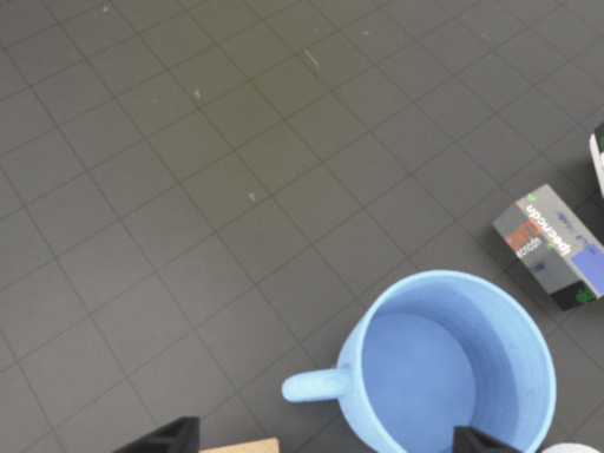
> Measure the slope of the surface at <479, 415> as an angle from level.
about 89°
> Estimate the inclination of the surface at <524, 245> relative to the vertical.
about 0°
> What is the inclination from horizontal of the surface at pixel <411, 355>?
about 0°
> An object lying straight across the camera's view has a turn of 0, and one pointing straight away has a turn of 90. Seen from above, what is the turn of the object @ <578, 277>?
about 59°
